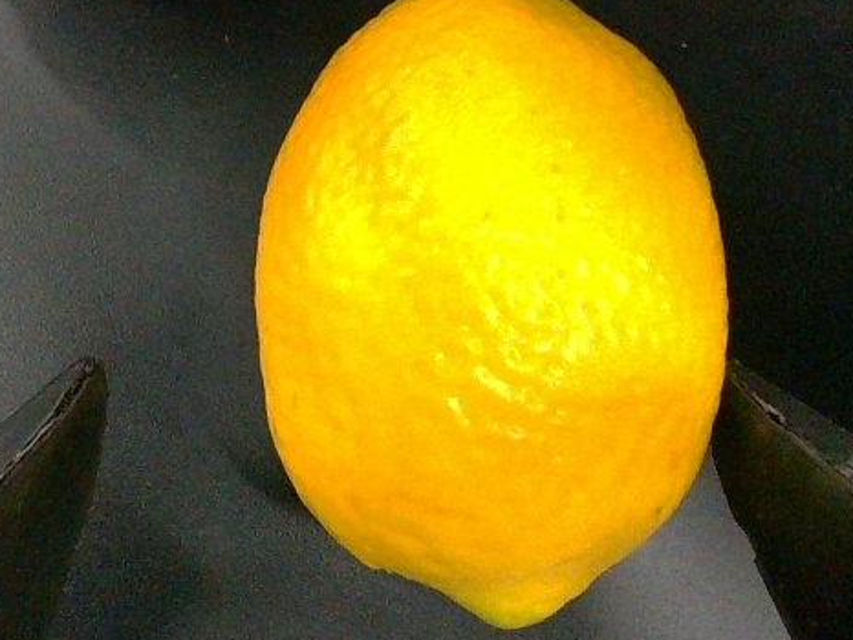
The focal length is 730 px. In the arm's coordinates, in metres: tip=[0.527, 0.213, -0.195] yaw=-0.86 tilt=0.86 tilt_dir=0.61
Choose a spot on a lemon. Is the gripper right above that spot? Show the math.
Lemon: pixel (495, 304)
Spot straight below the gripper: (395, 386)
Offset right in the image ≈ 0.007 m
Offset up in the image ≈ 0.006 m
Image right, in the arm's axes = (cos(yaw), sin(yaw)) = (cos(-0.86), sin(-0.86)) = (0.652, -0.758)
Image up, in the arm's axes = (-sin(yaw), cos(yaw)) = (0.758, 0.652)
Move = offset right × image right + offset up × image up = 0.007 × (0.652, -0.758) + 0.006 × (0.758, 0.652) = (0.009, -0.001) m
Goal = tip + move = (0.527, 0.213) + (0.009, -0.001) = (0.536, 0.212) m
Distance to move = √(0.009² + (-0.001)²) = 0.009 m
Lined up (within 0.02 m)? 0.009 < 0.02, so yes
